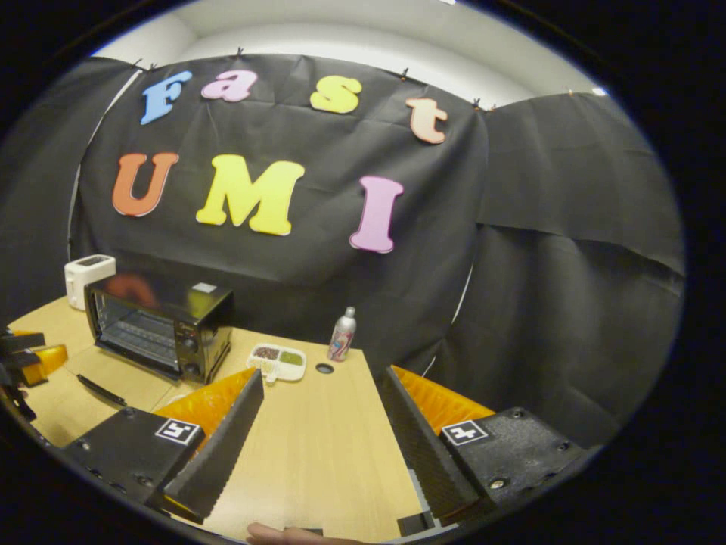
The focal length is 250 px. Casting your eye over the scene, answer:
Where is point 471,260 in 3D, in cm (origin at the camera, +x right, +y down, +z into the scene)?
(46.0, -6.0, 95.4)

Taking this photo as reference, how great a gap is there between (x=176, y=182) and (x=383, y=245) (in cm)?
81.2

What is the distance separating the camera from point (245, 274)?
0.77 metres

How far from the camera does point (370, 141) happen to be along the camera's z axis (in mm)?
792

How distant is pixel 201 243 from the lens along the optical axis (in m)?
0.70

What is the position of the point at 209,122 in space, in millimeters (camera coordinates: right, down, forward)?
(-539, -660, 613)

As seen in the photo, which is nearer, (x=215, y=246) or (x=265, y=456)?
(x=265, y=456)

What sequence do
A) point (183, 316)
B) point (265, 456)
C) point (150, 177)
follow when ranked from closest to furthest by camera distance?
point (265, 456)
point (183, 316)
point (150, 177)

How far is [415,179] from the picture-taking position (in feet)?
2.78

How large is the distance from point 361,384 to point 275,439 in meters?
0.34

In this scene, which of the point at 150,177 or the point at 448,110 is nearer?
the point at 150,177

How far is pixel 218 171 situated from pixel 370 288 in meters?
0.74

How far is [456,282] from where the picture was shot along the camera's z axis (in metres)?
0.96

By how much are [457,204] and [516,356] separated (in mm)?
684

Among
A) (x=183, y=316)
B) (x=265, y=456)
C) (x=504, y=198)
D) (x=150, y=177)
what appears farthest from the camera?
(x=504, y=198)

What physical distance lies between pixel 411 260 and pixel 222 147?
859mm

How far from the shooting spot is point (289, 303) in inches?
32.99

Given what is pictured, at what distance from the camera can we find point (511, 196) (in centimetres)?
79.3

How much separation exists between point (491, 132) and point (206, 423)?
1.36m

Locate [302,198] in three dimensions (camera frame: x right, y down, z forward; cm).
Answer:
(-20.0, -28.7, 77.8)

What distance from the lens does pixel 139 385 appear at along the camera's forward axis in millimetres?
292

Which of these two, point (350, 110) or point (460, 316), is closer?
point (350, 110)

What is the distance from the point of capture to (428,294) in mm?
951
